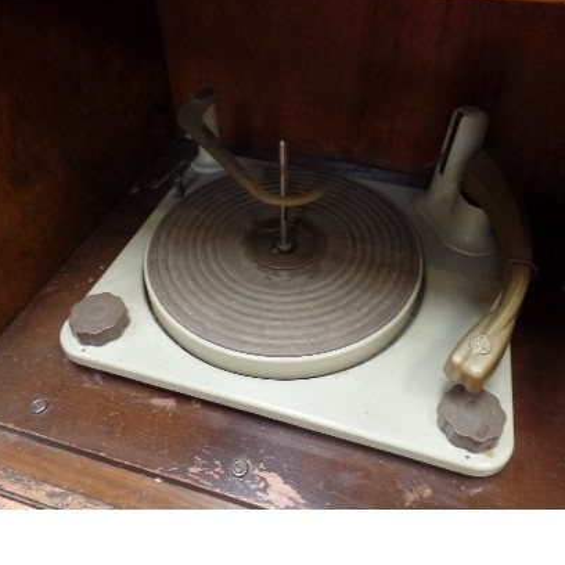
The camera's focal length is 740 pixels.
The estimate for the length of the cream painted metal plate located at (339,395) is 13 inches.
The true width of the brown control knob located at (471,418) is 2 inches.
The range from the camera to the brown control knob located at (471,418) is 20 inches.
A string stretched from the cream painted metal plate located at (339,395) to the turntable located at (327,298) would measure 3 inches.
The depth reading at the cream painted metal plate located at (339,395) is 21 inches.
